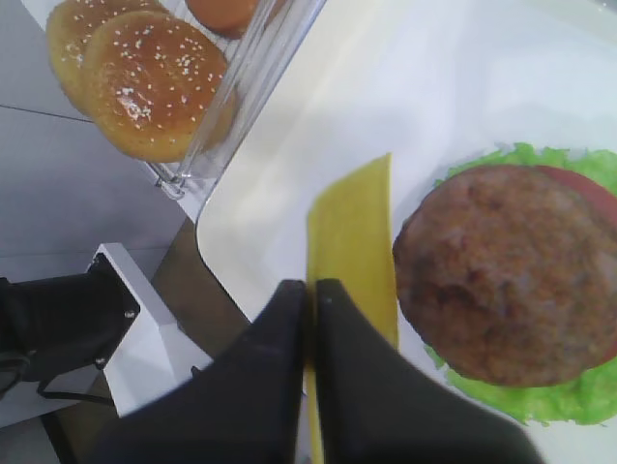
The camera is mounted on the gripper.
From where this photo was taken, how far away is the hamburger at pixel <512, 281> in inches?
7.5 inches
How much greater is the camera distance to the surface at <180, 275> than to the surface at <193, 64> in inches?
54.7 inches
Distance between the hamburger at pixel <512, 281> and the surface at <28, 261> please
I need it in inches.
53.1 inches
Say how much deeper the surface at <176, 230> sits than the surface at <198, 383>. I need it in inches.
60.9 inches
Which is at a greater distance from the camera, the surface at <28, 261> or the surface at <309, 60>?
the surface at <28, 261>
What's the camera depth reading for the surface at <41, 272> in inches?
52.1 inches
